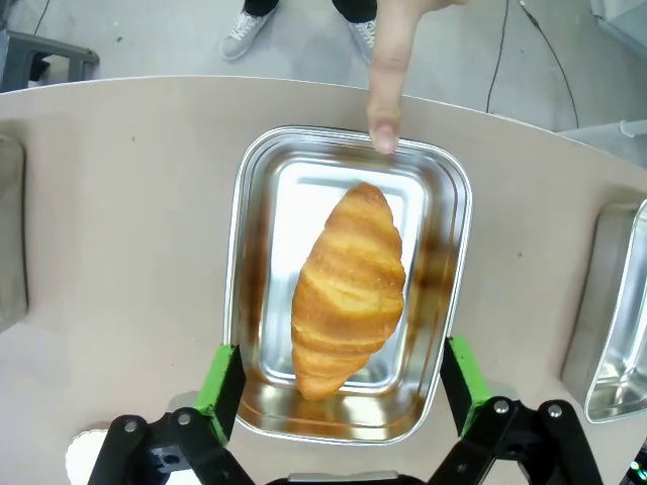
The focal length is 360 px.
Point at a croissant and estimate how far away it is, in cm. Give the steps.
Location: (349, 289)
Opposite edges: (297, 281), (402, 310)
Span in the image = sqrt((402 - 297)^2 + (310 - 281)^2) = 109 px
True span: about 6.6 cm
Depth = focal length * true span / span in the image = 360 * 6.6 / 109 = 21.8 cm
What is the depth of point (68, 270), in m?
0.252
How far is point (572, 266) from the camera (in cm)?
24.9
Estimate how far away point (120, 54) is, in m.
1.082
